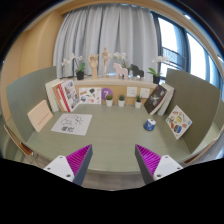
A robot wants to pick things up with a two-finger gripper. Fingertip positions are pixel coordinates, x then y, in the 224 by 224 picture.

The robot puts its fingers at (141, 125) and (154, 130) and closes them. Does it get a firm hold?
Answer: No

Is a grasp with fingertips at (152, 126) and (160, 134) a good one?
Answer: No

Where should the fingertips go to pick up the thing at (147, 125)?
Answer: [[143, 123], [155, 127]]

